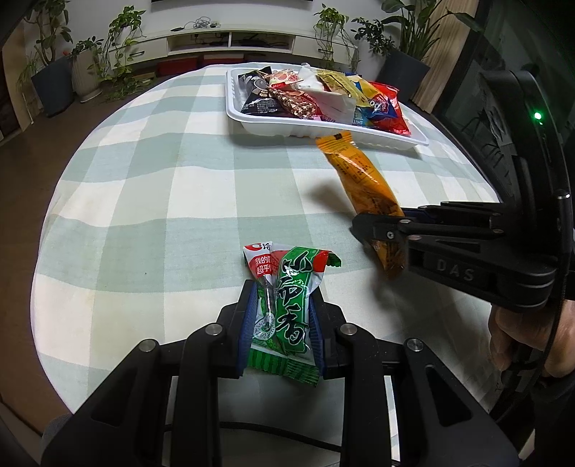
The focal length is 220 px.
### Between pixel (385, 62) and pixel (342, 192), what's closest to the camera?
pixel (342, 192)

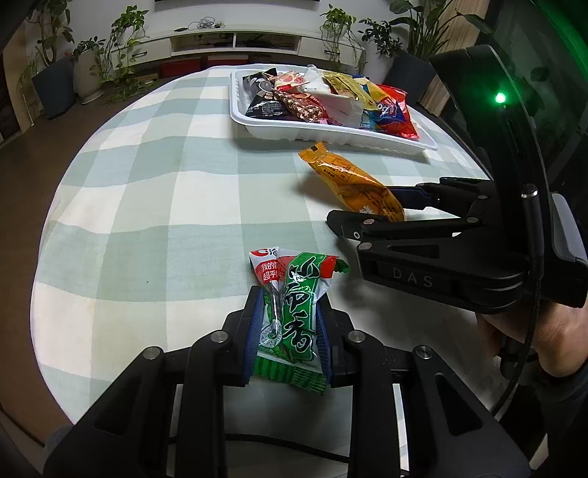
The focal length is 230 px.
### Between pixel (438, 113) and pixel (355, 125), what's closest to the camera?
pixel (355, 125)

